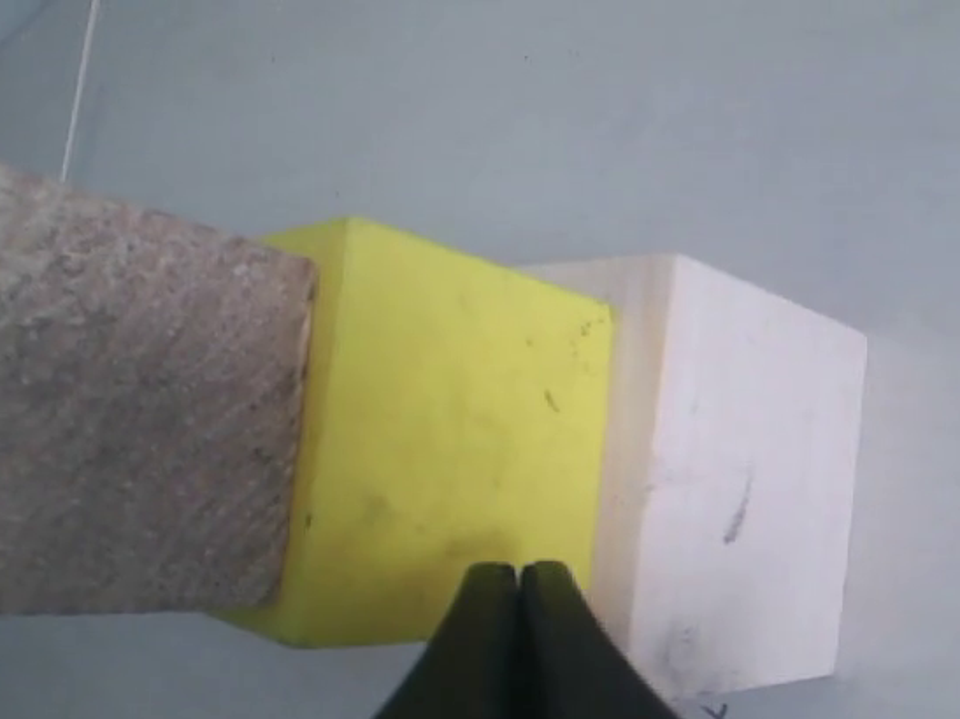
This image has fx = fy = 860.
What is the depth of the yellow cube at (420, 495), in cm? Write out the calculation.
True size: about 5.8 cm
Edge pixels: (407, 639), (444, 248)
Size in the image = sqrt((444 - 407)^2 + (639 - 248)^2) = 393 px
Distance = focal length * true size / size in the image = 860 * 5.8 / 393 = 12.7 cm
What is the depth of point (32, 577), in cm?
9.6
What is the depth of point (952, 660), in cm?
18.1
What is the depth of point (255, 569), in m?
0.11
